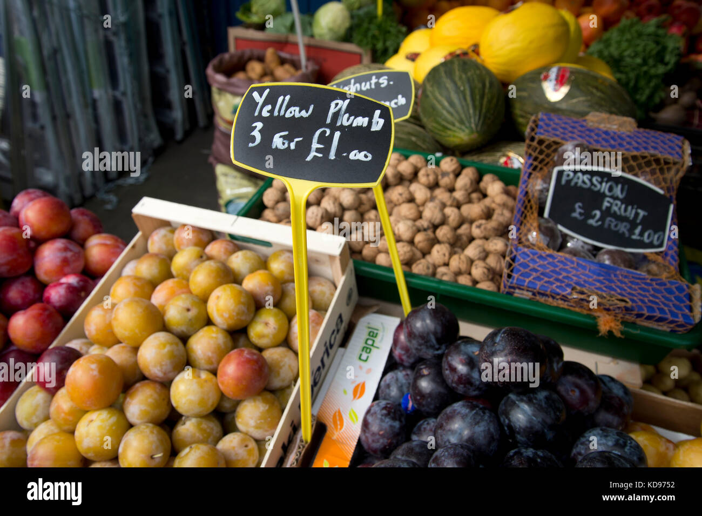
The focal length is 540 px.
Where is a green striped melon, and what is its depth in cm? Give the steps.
Pixel: (566, 94)
Endpoints: (510, 95), (628, 95)
Size in pixels = 628 - 510 = 118 px
Real size ≈ 21.3 cm
Distance = focal length · real size / size in pixels = 540 · 21.3 / 118 = 97.5 cm
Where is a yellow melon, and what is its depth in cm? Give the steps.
Pixel: (462, 26)
Endpoints: (431, 39), (498, 11)
Size in pixels = √((498 - 431)² + (39 - 11)²) = 73 px
Real size ≈ 15.5 cm
Distance = focal length · real size / size in pixels = 540 · 15.5 / 73 = 114.7 cm
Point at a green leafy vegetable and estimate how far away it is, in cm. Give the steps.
Pixel: (639, 59)
Endpoints: (625, 20), (656, 104)
Size in pixels = √((656 - 625)² + (104 - 20)²) = 90 px
Real size ≈ 20.1 cm
Distance = focal length · real size / size in pixels = 540 · 20.1 / 90 = 120.6 cm
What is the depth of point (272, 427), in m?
0.633
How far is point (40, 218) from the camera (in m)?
0.751
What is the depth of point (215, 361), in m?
0.651
